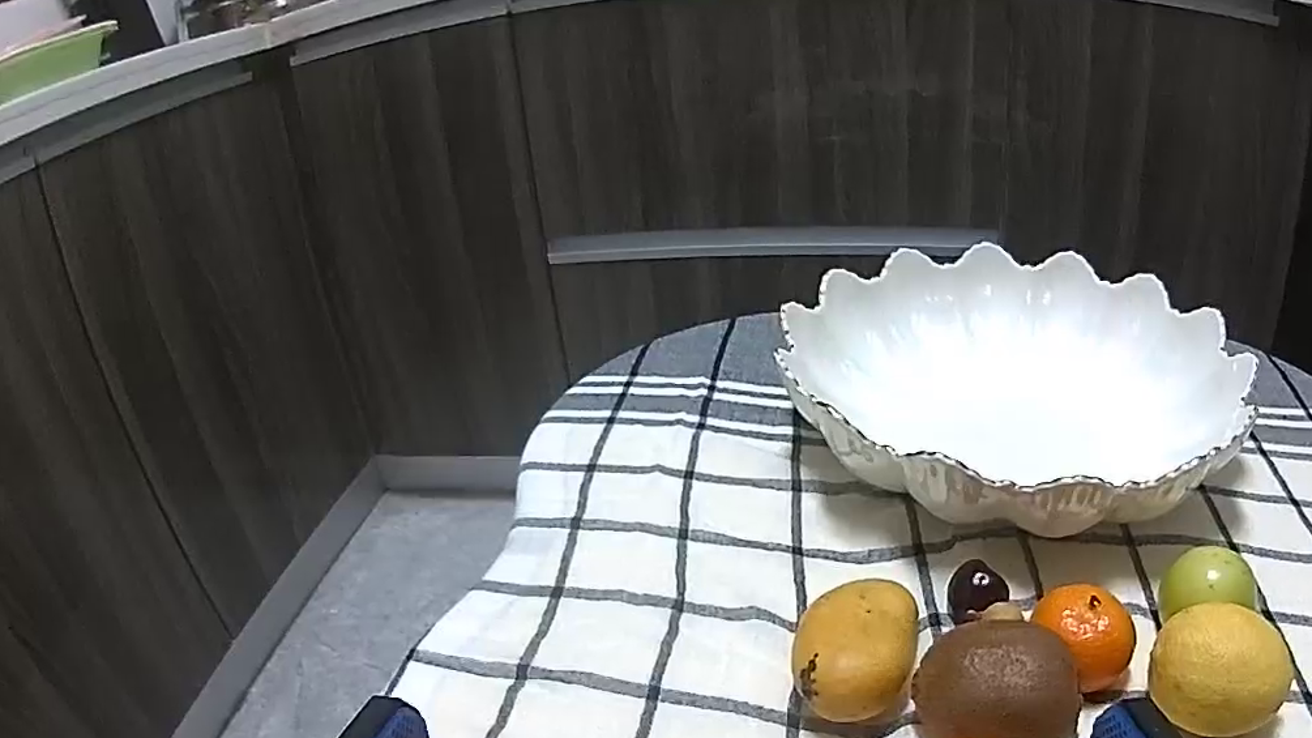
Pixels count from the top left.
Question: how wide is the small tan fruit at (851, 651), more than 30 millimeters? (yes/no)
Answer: yes

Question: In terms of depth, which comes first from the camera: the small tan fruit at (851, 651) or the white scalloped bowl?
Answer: the small tan fruit

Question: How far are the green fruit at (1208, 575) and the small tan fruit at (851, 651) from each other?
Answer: ~162 millimeters

